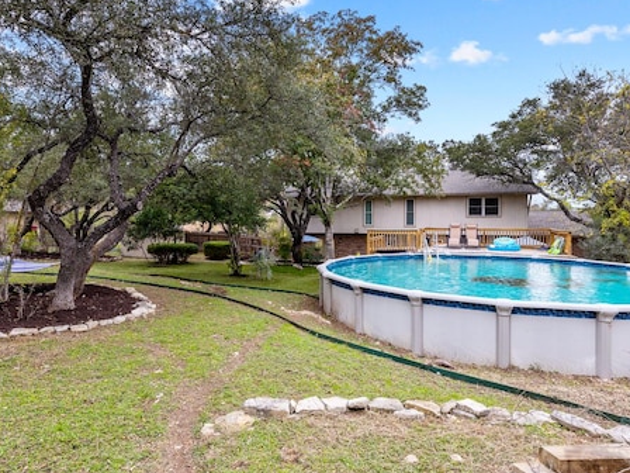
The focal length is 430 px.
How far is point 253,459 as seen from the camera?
3040 millimetres

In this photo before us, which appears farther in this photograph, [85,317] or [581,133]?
[581,133]

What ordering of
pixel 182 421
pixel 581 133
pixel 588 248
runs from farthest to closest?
pixel 588 248, pixel 581 133, pixel 182 421

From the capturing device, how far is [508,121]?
62.9ft

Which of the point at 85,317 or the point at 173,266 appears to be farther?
the point at 173,266

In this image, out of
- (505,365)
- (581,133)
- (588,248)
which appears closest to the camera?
(505,365)

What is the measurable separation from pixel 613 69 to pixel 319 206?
10116 mm

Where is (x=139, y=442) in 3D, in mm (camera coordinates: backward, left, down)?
(-3255, 1347, 1570)

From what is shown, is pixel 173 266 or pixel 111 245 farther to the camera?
pixel 173 266

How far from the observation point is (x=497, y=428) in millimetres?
3720

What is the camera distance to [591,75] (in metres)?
15.7

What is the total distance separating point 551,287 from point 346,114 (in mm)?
7705

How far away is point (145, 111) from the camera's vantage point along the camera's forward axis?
8316 millimetres

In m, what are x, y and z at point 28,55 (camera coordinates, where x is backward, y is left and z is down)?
(-6.70, 4.77, -3.01)

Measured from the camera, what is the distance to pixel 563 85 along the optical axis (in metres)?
16.7

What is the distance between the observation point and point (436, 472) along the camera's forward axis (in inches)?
117

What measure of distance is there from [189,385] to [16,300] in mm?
5724

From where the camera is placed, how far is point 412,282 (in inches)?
433

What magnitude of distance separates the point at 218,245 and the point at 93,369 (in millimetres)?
16262

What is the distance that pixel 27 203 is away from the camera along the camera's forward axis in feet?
25.3

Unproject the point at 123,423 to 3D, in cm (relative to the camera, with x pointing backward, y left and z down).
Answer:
(-354, 161, 155)

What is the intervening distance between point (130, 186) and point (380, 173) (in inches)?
364

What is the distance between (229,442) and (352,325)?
5104 millimetres
